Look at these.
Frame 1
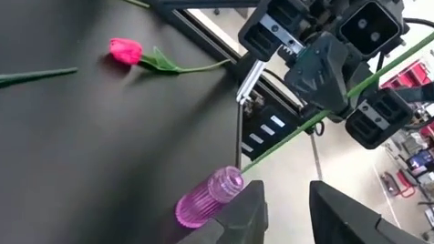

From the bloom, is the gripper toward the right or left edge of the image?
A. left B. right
B
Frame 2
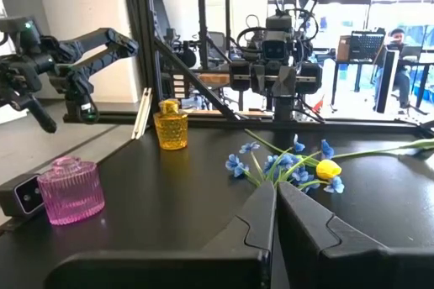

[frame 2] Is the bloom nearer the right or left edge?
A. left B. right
B
